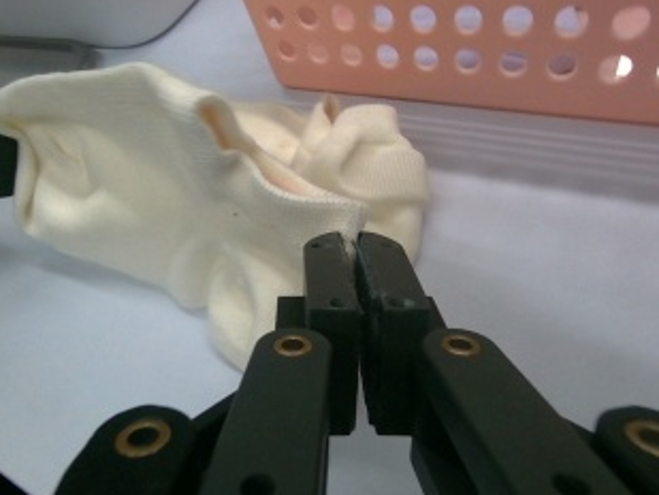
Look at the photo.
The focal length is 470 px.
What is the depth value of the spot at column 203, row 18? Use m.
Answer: 0.275 metres.
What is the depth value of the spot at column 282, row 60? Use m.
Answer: 0.199 metres.
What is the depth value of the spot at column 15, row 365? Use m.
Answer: 0.161 metres.
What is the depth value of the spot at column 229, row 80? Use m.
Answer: 0.231 metres.
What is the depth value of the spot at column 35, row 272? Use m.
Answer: 0.186 metres.
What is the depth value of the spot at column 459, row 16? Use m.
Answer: 0.150 metres.
